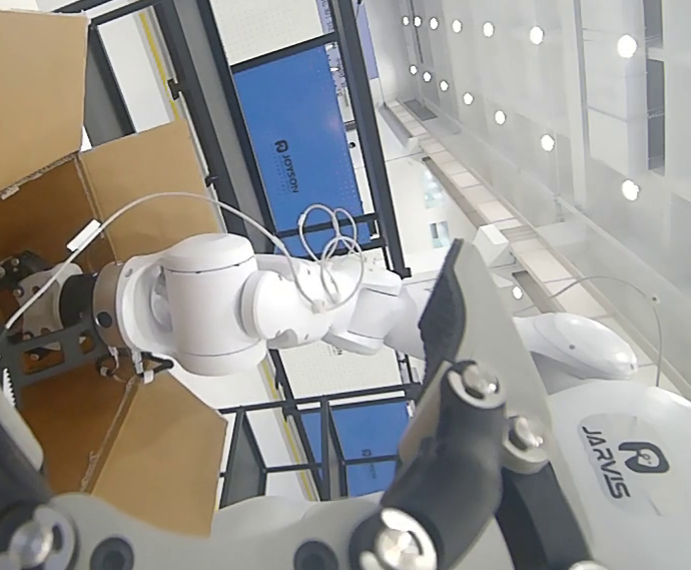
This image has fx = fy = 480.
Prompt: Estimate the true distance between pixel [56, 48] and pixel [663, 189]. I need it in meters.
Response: Looks like 5.646 m.

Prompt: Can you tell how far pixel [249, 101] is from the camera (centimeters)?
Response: Somewhere near 290.1 cm.

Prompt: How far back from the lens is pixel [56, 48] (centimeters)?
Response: It's about 29.7 cm away.

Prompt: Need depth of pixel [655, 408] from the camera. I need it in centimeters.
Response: That's 50.5 cm.

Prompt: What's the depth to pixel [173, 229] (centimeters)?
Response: Looks like 48.5 cm.

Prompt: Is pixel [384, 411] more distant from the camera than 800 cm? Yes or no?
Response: No.

